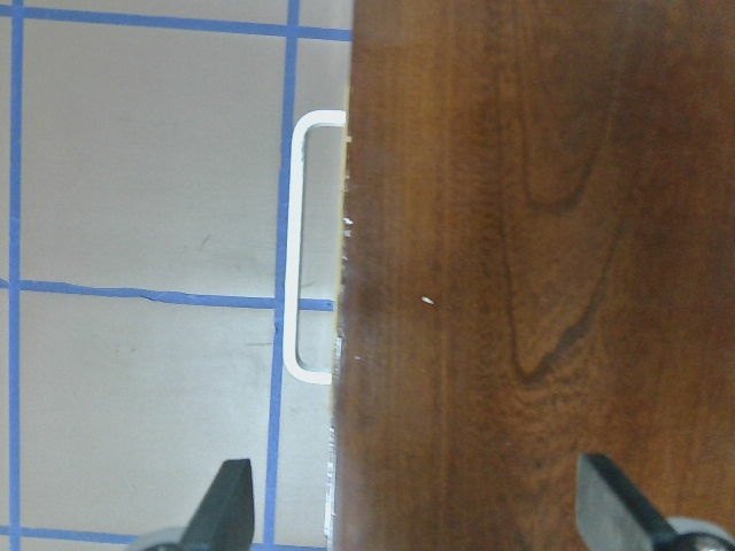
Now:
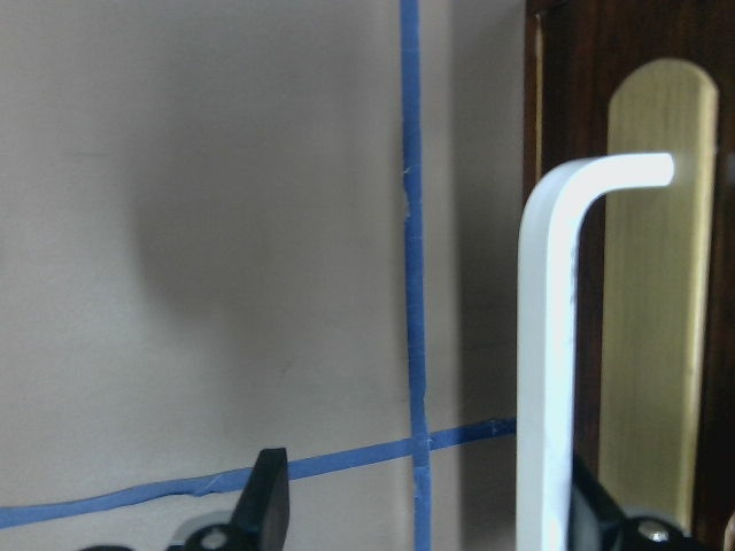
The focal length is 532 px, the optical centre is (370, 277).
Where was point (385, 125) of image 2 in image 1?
[273, 115]
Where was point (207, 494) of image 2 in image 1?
[156, 301]
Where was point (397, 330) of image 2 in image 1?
[271, 231]
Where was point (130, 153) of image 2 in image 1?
[142, 119]
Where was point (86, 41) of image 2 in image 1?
[129, 66]
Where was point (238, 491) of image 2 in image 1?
[172, 303]
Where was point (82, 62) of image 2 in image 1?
[126, 76]
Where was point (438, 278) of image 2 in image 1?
[298, 205]
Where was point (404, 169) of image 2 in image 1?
[282, 140]
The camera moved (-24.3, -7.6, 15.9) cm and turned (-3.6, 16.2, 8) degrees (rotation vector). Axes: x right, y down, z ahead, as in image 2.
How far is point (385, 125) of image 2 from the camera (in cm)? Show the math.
Match in image 1: (273, 115)
Lens distortion: small
Without the rotation = (273, 115) rotated by (3.6, -16.2, -8) degrees = (72, 86)
Shift in x = 72 - 385 = -313 px
Pixels from centre = 72 - 370 = -298 px
Depth = (focal length × move right - pixels from centre × move ahead) / shift = (532 × (-24.3) - (-298) × 15.9) / (-313) = (-12927.6 - (-4738.2)) / (-313) = -8189.4 / (-313) = 26.2 cm
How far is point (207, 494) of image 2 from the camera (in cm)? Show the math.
Match in image 1: (156, 301)
Lens distortion: small
Without the rotation = (156, 301) rotated by (3.6, -16.2, -8) degrees = (-41, 315)
Shift in x = -41 - 207 = -248 px
Pixels from centre = -41 - 370 = -411 px
Depth = (focal length × move right - pixels from centre × move ahead) / shift = (532 × (-24.3) - (-411) × 15.9) / (-248) = (-12927.6 - (-6534.9)) / (-248) = -6392.7 / (-248) = 25.8 cm
